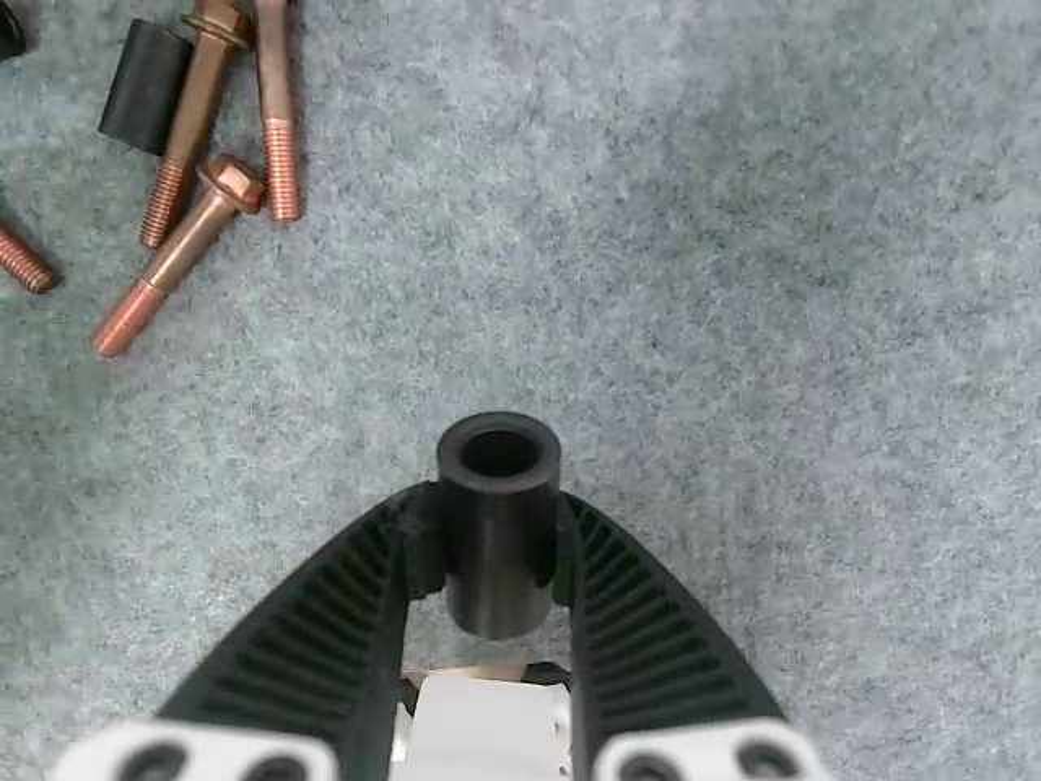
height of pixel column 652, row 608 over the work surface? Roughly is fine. 14 centimetres
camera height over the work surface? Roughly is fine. 24 centimetres
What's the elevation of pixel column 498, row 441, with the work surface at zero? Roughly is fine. 12 centimetres
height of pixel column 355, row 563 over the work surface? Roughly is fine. 14 centimetres
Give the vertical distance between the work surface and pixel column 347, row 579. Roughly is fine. 14 centimetres
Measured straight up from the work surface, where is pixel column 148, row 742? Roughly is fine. 17 centimetres
